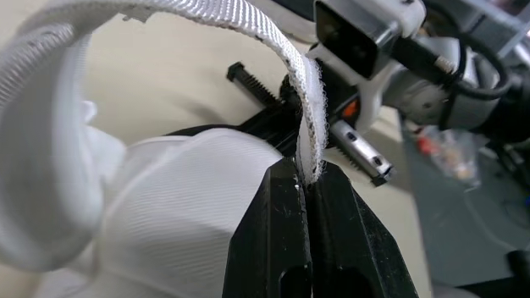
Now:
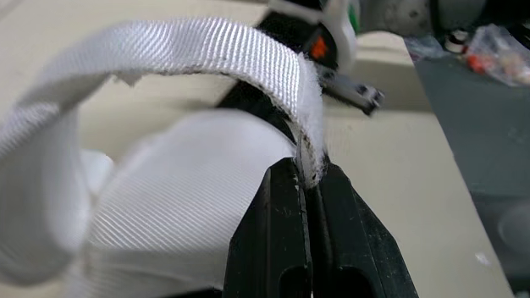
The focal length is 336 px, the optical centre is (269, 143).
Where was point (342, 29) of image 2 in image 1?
[373, 99]
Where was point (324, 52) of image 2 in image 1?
[352, 114]
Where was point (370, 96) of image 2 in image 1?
[382, 169]
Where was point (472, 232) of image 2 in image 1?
out of view
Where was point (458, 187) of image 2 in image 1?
[419, 268]
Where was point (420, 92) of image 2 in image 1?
[402, 169]
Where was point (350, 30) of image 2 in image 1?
[378, 102]
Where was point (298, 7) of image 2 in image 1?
[344, 64]
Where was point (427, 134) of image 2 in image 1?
[402, 210]
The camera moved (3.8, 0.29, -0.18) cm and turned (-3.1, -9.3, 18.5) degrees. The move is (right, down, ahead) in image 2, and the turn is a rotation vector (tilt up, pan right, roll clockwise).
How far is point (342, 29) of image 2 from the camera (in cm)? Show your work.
Same point in image 1: (373, 99)
Lens distortion: small
Corrected for the turn = (373, 99) rotated by (3.1, 9.3, -18.5) degrees = (413, 35)
Shift in x = 413 − 342 = 71 px
Pixels from centre = 413 − 269 = 144 px
Depth = (focal length × move right − pixels from centre × move ahead) ÷ shift = (336 × 3.8 − 144 × (-0.18)) ÷ 71 = (1276.8 − (-25.92)) ÷ 71 = 1302.72 ÷ 71 = 18.3 cm
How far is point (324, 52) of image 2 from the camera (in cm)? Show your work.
Same point in image 1: (352, 114)
Lens distortion: small
Corrected for the turn = (352, 114) rotated by (3.1, 9.3, -18.5) degrees = (395, 58)
Shift in x = 395 − 324 = 71 px
Pixels from centre = 395 − 269 = 126 px
Depth = (focal length × move right − pixels from centre × move ahead) ÷ shift = (336 × 3.8 − 126 × (-0.18)) ÷ 71 = (1276.8 − (-22.68)) ÷ 71 = 1299.48 ÷ 71 = 18.3 cm
